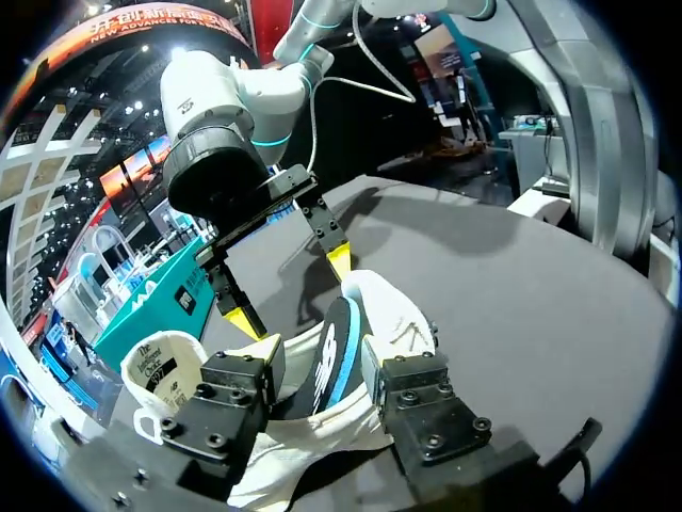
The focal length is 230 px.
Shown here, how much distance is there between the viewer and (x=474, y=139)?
2.687 m

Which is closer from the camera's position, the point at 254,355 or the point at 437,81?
the point at 254,355

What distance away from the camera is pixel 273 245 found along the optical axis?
652mm

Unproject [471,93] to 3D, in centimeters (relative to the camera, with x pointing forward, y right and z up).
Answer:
(149.8, 139.7, 161.0)

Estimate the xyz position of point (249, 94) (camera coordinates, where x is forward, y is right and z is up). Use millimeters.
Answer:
(231, -110, 213)

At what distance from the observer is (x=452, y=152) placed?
2905mm

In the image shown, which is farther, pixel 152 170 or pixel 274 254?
pixel 152 170

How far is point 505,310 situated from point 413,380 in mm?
175

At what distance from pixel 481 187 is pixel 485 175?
1.125ft

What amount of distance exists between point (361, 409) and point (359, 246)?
339 mm

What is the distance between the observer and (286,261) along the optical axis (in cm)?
51.0

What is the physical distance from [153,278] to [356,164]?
2192mm

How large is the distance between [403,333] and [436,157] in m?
3.852

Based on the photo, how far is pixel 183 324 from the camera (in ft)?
1.174

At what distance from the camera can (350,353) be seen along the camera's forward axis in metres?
0.106

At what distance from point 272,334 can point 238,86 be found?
35.5 cm

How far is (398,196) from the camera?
0.537m

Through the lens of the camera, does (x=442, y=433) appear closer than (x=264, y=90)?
Yes

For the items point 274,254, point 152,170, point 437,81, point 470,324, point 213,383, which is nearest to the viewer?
point 213,383

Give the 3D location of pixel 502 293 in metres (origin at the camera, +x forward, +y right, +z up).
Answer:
(0.188, 0.181, -0.042)

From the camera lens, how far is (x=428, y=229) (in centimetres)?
35.6

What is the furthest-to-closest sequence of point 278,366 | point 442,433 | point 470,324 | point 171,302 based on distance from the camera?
point 171,302
point 470,324
point 278,366
point 442,433

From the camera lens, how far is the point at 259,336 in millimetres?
183
